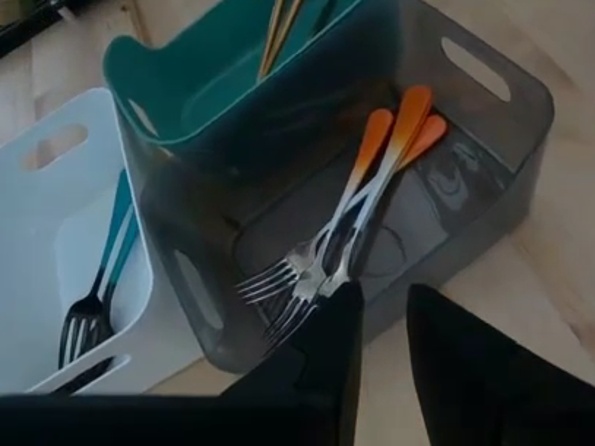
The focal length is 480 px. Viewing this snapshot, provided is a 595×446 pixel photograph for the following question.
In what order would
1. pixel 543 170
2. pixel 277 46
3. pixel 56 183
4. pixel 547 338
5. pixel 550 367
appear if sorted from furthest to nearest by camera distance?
pixel 56 183 > pixel 277 46 > pixel 543 170 > pixel 547 338 > pixel 550 367

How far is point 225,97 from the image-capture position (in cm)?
41.4

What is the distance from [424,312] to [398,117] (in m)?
0.249

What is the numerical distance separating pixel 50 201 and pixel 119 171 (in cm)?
5.9

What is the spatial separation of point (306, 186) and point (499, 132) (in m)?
0.132

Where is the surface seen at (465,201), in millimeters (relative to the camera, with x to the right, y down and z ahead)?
(103, -13, 280)

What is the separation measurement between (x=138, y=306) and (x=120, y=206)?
0.088m

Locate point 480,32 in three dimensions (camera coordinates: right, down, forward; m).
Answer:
(0.134, -0.140, 0.335)

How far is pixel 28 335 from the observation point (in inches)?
13.49

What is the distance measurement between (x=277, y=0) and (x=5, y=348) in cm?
32.5

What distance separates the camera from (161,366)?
0.289m

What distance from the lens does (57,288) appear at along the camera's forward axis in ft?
1.257

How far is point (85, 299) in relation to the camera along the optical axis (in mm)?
334

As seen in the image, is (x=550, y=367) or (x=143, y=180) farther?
(x=143, y=180)

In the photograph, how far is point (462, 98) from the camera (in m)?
0.290

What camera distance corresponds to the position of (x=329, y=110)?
1.084 ft

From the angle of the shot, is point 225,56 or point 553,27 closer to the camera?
point 553,27

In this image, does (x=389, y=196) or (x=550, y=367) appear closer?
(x=550, y=367)

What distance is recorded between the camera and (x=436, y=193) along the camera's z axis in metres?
0.290

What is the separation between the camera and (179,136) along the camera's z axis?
40.2cm

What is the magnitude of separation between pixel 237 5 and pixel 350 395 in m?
0.389

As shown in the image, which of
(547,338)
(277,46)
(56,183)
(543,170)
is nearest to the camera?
(547,338)

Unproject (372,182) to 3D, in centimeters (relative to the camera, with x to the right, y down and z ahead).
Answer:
(4.9, -2.7, 30.6)
